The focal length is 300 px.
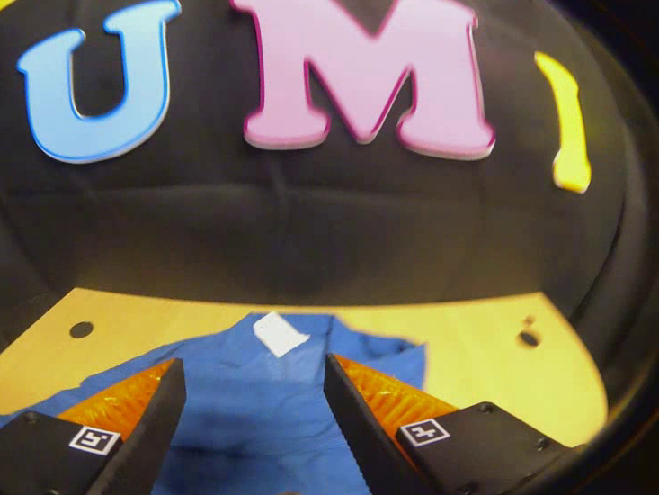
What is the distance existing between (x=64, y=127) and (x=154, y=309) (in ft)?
1.399

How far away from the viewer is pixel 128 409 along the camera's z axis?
2.97 inches

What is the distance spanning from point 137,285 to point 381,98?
577 millimetres

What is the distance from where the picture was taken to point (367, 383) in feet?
0.399

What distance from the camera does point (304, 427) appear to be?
0.883 ft

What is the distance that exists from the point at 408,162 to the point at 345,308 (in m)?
0.314

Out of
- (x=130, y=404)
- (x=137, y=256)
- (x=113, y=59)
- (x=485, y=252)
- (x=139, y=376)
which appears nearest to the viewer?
(x=130, y=404)

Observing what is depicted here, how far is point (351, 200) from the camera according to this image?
0.419 meters

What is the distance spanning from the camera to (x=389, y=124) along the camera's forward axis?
36.1cm

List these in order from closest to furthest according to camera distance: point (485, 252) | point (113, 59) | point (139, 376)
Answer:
point (139, 376) → point (113, 59) → point (485, 252)

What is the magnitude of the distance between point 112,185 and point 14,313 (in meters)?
0.589

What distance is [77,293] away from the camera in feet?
1.505

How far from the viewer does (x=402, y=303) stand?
54.7 cm

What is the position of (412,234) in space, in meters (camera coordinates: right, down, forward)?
(0.138, -0.023, 0.459)

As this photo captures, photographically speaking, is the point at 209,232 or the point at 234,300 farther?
the point at 234,300

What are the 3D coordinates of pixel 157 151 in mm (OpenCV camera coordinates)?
(-241, -164, 342)

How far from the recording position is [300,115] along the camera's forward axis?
0.346 meters

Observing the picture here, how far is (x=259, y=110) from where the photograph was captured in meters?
0.337

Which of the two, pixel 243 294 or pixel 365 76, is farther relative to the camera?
pixel 243 294

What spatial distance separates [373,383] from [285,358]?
293 mm

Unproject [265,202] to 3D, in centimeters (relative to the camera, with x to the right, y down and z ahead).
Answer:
(-9.2, -7.6, 40.9)

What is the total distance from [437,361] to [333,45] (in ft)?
1.757
